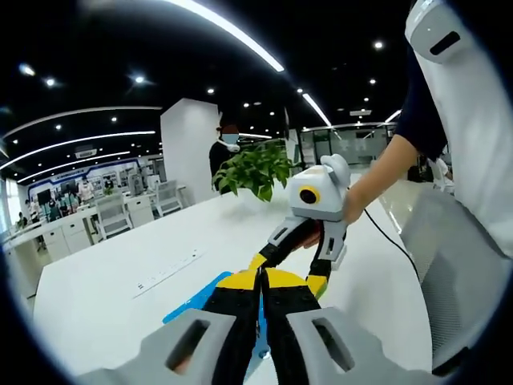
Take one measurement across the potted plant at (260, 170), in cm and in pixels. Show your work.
Real size: about 33.3 cm
Endpoints: (233, 192), (285, 151)
Size in pixels = sqrt((285 - 233)^2 + (192 - 151)^2) = 66 px
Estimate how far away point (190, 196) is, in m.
3.109
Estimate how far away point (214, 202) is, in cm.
119.6
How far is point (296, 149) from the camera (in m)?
2.131
